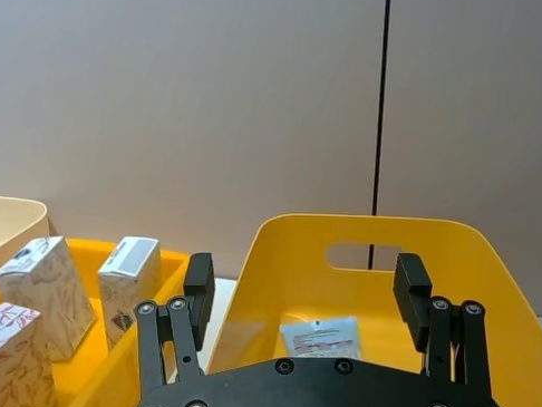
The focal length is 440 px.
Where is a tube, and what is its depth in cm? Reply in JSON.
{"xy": [321, 338], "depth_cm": 42.6}
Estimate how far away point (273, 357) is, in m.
0.410
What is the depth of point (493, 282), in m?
0.349
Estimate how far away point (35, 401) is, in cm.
33.3
